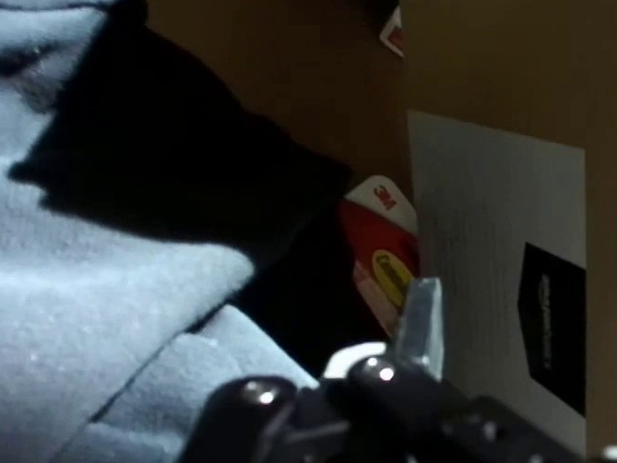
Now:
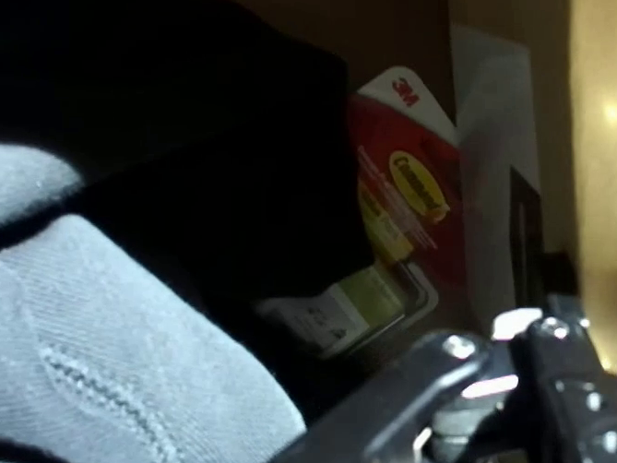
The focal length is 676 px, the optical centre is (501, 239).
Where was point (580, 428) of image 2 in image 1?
on the gripper
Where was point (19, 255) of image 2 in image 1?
[215, 335]
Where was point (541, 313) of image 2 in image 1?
moved
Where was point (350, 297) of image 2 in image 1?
hidden
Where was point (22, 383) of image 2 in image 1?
hidden
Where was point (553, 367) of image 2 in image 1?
on the gripper
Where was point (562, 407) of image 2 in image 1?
on the gripper
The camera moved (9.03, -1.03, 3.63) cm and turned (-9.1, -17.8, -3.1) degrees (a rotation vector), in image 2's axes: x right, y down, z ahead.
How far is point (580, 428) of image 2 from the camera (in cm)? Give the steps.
In image 1: it moves with the camera, so can't triangulate
Depth ~ 9.3 cm
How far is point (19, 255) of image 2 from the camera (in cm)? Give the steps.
In image 1: (215, 335)
Lens distortion: small
Without the rotation = (215, 335) rotated by (9.1, 17.8, 3.1) degrees = (440, 214)
Shift in x = 440 - 19 = 421 px
Pixels from centre = 440 - 501 = -61 px
Depth = (focal length * move right - pixels from centre * move ahead) / shift = (676 * 9.03 - (-61) * 3.63) / 421 = (6104.28 - (-221.43)) / 421 = 6325.71 / 421 = 15.0 cm
